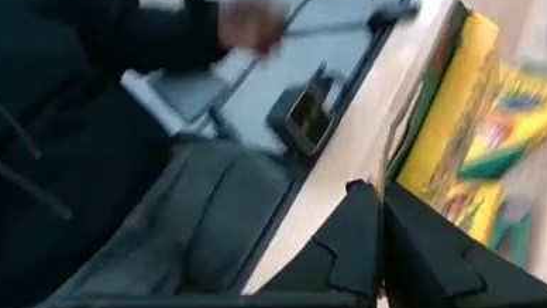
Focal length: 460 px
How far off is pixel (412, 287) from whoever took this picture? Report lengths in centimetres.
Approx. 7.5cm.
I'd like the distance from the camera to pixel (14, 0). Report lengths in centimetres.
Approx. 55.2cm.
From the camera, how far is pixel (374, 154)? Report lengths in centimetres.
Approx. 35.4cm.
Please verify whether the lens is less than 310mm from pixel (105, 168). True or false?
False.
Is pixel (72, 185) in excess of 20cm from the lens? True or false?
True.
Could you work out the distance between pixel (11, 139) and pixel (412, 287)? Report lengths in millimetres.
Approx. 554mm.
